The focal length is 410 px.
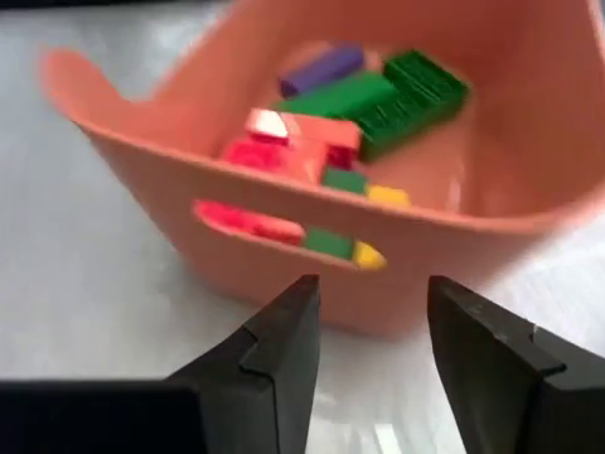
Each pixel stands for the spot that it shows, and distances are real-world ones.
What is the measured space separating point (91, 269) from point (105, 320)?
3.4cm

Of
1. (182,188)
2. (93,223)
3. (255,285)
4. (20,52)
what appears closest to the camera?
(182,188)

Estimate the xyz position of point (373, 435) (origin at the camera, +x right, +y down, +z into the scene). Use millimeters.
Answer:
(31, 91, 177)

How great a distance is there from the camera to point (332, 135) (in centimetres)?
23.9

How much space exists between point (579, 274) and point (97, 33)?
1.400 feet

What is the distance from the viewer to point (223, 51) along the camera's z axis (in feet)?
0.790

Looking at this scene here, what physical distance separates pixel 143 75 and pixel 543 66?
0.291 metres

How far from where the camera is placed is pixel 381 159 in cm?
27.0

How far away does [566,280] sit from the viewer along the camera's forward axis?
0.222m

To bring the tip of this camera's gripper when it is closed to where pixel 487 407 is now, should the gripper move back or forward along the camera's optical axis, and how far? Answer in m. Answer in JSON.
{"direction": "back", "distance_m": 0.036}

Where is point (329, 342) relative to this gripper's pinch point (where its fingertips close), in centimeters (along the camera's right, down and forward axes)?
(-0.4, 3.9, 9.5)

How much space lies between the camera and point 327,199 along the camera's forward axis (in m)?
0.111

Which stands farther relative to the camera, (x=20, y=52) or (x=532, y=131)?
(x=20, y=52)

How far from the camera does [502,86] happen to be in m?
0.264

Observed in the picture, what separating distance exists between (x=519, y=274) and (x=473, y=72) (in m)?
0.167

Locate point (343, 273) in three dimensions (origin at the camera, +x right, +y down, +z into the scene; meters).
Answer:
(0.015, 0.017, 0.148)

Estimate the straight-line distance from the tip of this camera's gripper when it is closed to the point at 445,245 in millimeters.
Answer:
26

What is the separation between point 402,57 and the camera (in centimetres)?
30.8

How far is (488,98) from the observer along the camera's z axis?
284 millimetres

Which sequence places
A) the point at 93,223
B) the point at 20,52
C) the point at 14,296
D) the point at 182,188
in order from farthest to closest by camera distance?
1. the point at 20,52
2. the point at 93,223
3. the point at 14,296
4. the point at 182,188

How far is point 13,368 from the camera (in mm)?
197

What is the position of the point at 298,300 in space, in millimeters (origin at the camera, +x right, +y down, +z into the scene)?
(-1, 16, 88)

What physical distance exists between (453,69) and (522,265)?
0.172 metres

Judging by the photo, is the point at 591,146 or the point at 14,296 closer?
the point at 591,146

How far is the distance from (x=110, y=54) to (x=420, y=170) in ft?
0.916

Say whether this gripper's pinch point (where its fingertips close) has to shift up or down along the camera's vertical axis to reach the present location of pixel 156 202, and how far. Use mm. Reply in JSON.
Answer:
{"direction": "up", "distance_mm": 27}

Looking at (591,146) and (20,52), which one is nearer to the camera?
(591,146)
